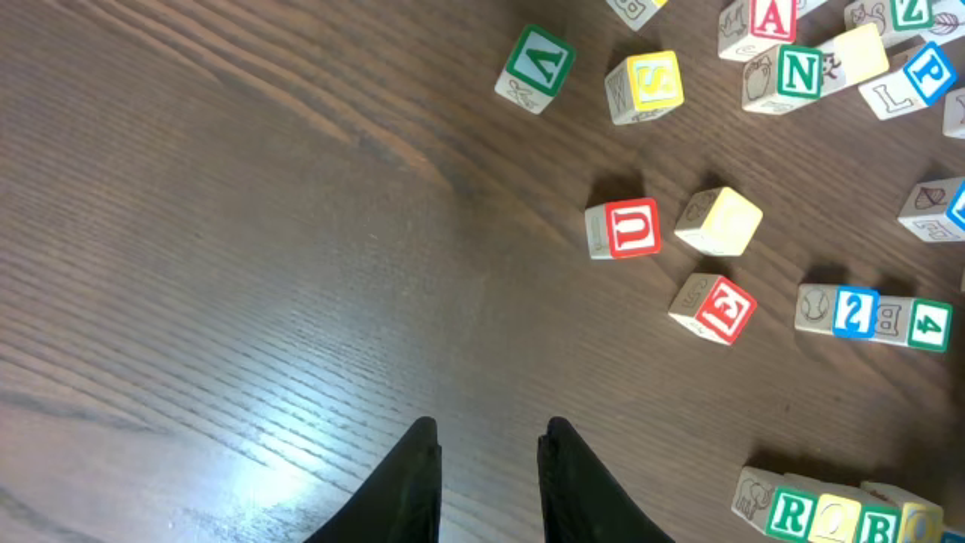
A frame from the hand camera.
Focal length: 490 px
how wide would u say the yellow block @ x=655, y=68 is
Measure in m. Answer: 0.029
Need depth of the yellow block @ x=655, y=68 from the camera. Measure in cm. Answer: 26.5
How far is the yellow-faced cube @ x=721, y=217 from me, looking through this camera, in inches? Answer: 10.8
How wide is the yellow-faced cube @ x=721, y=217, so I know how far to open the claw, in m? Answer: 0.040
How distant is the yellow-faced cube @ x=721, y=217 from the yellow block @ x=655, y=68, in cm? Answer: 9.0
